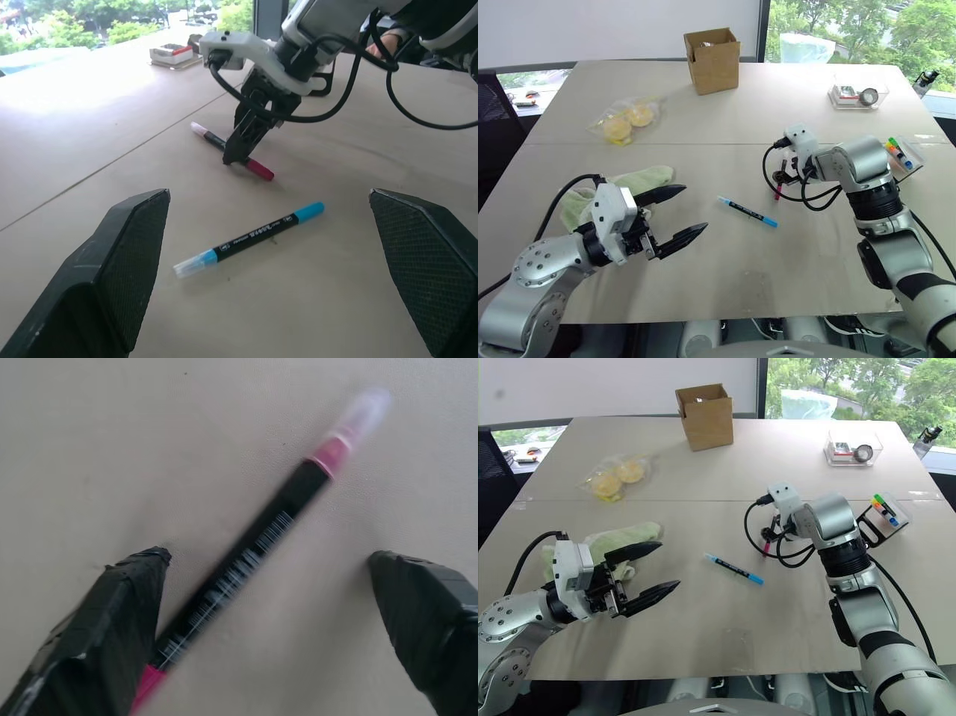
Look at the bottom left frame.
Find the depth of the point at (312,492). No need to be exact.
10 centimeters

Not the pixel distance, the real one: how far is the point at (313,532) from the point at (434,603)? No need to be exact.
5 centimeters

depth from camera for the black-pink pen at pixel (248,559)
No need to be exact.
10 centimeters

How far does the point at (170,616) lie from the point of view of this shot? No need to be exact.
10 centimeters

In this image, is the point at (313,532) over 27 centimeters away from the camera? Write 1 for yes and 0 for no.
0

I'd like the distance from the camera to the point at (434,603). No need to be exact.
7 centimeters

How far off is the point at (293,567) from the black-pink pen at pixel (248,559)? No need to be exact.
2 centimeters

